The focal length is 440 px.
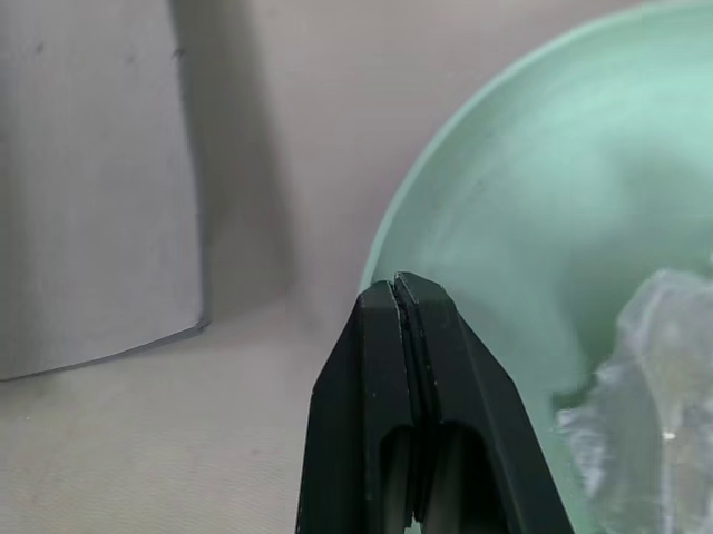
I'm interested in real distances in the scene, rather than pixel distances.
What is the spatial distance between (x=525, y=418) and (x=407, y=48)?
0.369ft

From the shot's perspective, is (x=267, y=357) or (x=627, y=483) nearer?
(x=627, y=483)

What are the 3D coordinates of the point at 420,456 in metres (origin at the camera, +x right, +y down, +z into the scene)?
(0.010, 0.027, 0.062)

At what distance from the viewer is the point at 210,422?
116 millimetres

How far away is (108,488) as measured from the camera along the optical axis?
0.370ft

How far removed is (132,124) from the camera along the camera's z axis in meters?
0.12

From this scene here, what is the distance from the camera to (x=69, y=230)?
0.12 meters

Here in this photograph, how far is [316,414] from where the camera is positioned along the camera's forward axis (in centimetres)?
6.3

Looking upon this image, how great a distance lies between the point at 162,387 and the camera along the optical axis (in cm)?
11.6

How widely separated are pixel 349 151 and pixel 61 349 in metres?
0.09

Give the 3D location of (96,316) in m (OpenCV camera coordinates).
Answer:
(-0.067, 0.013, 0.115)

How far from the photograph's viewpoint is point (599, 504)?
0.303 ft

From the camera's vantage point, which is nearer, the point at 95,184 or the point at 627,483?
the point at 627,483

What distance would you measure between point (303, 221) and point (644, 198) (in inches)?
3.48

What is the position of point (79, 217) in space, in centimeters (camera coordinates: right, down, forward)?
(-7.2, -1.3, 11.6)

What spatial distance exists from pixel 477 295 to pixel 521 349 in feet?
0.05

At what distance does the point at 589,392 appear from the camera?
0.10 m

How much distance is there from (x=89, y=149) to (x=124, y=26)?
0.04 m

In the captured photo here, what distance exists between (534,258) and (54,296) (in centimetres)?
12.3

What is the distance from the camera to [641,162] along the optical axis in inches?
4.39
